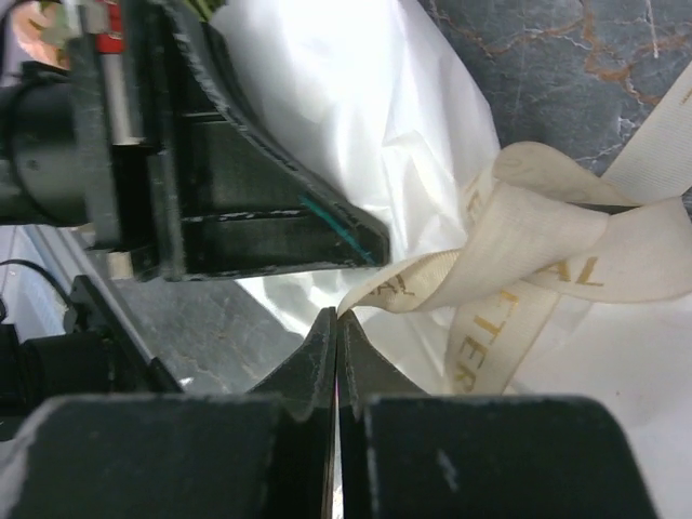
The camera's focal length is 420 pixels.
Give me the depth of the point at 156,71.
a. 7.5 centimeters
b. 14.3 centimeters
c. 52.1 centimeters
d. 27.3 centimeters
b. 14.3 centimeters
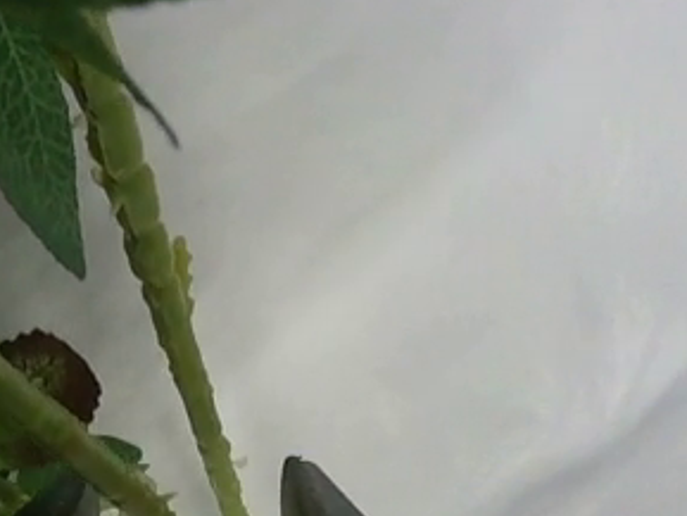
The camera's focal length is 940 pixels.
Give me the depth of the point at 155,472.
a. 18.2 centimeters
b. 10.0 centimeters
a. 18.2 centimeters
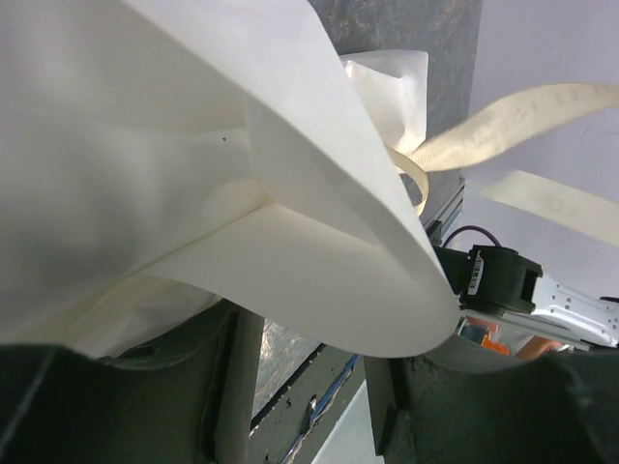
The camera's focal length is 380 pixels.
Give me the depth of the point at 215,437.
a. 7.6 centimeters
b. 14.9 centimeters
a. 7.6 centimeters
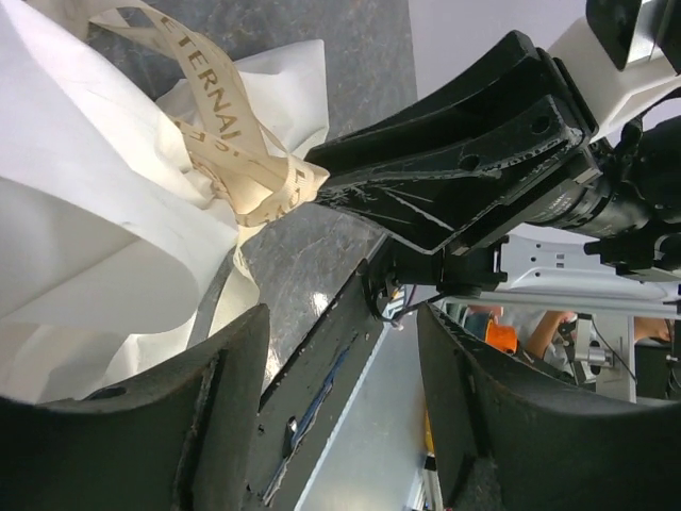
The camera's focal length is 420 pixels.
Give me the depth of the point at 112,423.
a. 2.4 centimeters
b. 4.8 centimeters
b. 4.8 centimeters
